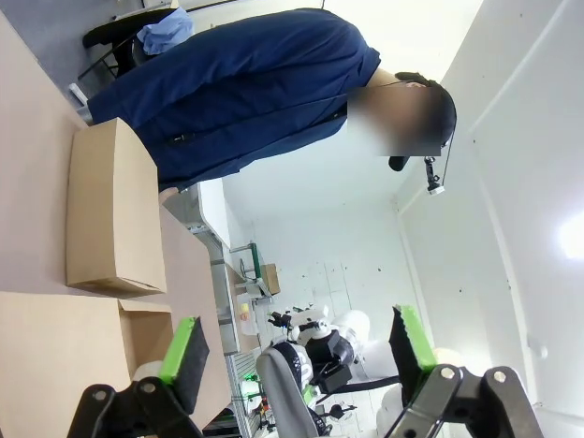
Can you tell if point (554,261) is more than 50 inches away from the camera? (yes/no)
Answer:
yes
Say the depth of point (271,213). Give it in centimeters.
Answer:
380.2
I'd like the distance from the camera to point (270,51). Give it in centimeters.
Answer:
63.1
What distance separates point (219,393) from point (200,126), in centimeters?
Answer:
81.3
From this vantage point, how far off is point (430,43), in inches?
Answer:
91.5
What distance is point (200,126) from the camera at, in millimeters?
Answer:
740
